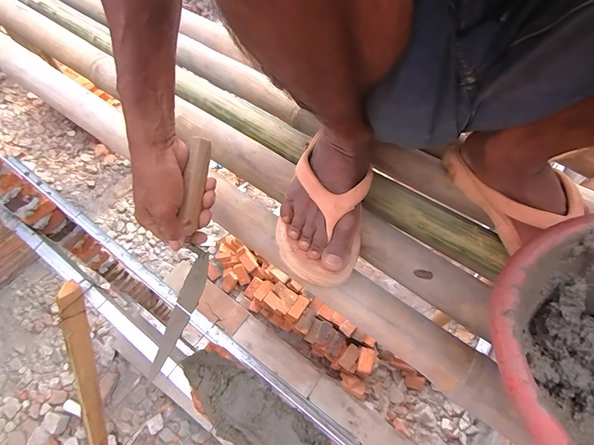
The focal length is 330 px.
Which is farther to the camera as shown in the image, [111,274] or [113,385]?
[113,385]

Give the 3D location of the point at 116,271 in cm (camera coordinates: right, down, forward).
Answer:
(-72.1, 19.6, 132.2)

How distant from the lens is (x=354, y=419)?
6.741 feet

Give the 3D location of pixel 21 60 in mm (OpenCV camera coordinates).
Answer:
(-503, -295, 605)

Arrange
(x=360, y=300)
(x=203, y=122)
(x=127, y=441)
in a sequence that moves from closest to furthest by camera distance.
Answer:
(x=360, y=300)
(x=203, y=122)
(x=127, y=441)

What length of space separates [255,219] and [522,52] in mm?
341

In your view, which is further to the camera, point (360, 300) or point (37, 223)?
point (37, 223)

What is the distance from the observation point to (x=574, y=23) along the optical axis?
24.0 centimetres

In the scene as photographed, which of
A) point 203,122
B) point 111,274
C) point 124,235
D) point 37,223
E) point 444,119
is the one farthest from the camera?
point 124,235

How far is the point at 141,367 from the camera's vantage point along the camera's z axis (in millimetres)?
2284

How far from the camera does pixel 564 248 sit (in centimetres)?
29.9

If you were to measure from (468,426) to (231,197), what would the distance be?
7.903ft

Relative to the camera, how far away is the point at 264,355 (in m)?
2.079

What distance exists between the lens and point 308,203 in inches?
16.76

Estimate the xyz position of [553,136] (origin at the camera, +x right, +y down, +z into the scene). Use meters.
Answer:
(0.256, -0.086, 0.332)

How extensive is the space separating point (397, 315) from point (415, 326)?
0.079ft

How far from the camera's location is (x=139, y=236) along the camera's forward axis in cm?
262.7

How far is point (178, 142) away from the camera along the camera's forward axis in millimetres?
379

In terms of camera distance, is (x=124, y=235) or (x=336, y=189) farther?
(x=124, y=235)

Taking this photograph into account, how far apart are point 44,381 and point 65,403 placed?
0.235 m

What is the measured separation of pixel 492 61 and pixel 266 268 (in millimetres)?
2156

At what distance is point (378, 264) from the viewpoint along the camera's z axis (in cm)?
44.9

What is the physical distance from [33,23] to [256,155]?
59.0 cm
